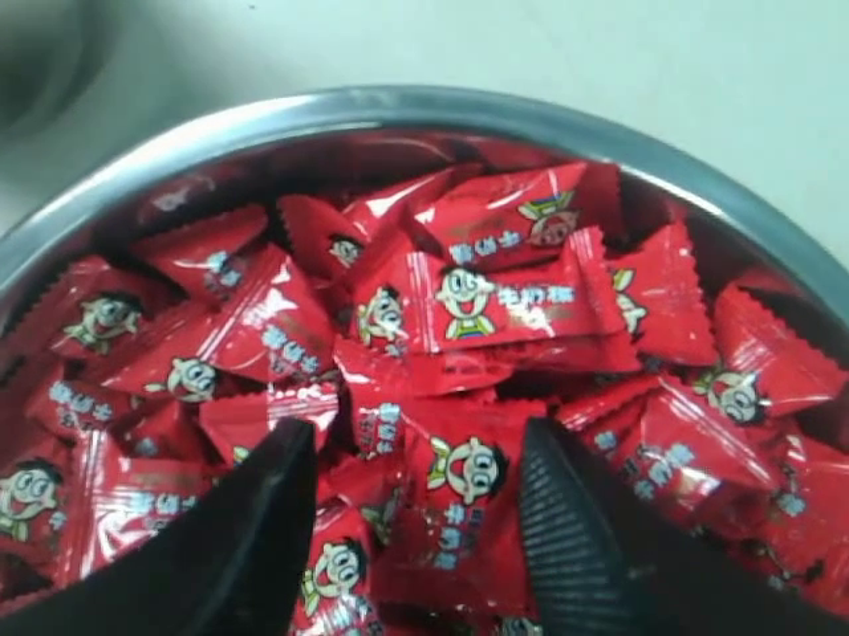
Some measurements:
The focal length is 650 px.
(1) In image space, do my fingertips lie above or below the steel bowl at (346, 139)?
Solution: Below.
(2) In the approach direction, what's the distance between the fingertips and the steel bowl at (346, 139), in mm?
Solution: 29 millimeters.
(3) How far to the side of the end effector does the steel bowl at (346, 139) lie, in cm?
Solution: Left by 1.4 centimeters.
